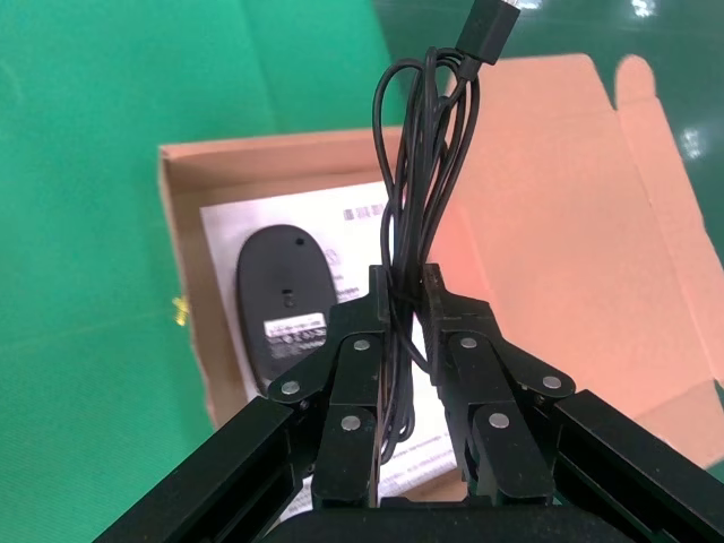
> i need the depth for pixel x=170, y=161
Reply in plain English.
Relative to the camera, pixel x=170, y=161 sits at a depth of 26.5 centimeters.
> For this image, determine the depth of pixel x=178, y=519. Reply in plain English.
The z-distance from the camera to pixel x=178, y=519 is 7.1 centimeters.
> Tell me whether pixel x=34, y=387 is closer to the camera than pixel x=334, y=268.
yes
> Which of pixel x=560, y=389 or pixel x=399, y=307 is the shorter distance from the camera? Reply in plain English.
Between pixel x=560, y=389 and pixel x=399, y=307, the one closer to the camera is pixel x=560, y=389.
> Compute the depth of pixel x=272, y=475 in camera coordinates. Reply in plain English.
Pixel x=272, y=475 is at a depth of 9.0 centimeters.
> Between pixel x=334, y=268 and pixel x=170, y=161, how far is it? Reply in plain English.
The Euclidean distance from pixel x=170, y=161 to pixel x=334, y=268 measures 11.6 centimeters.
> Give the 3D distance separating pixel x=178, y=519 and pixel x=34, y=387. Reply in plain English.
A string stretched from pixel x=178, y=519 to pixel x=34, y=387 would measure 21.6 centimeters.
> How distant is pixel x=272, y=475 from pixel x=399, y=307? Reply in plain English.
The straight-line distance between pixel x=399, y=307 and pixel x=272, y=475 is 7.2 centimeters.
